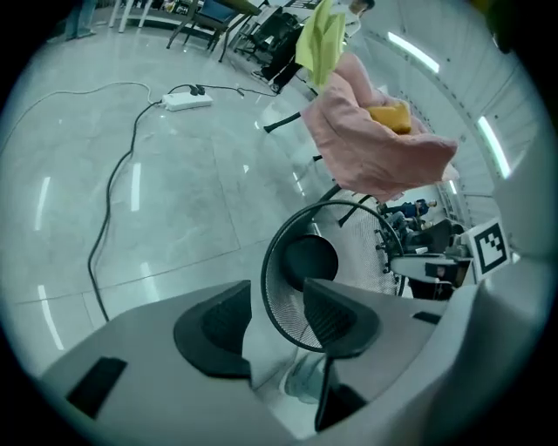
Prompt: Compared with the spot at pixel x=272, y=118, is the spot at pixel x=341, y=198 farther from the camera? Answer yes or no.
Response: yes

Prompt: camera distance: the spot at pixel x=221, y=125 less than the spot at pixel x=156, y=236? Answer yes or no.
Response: no

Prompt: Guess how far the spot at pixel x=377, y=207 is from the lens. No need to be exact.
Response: 308 centimeters

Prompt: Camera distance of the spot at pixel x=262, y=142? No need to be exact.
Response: 61 centimeters

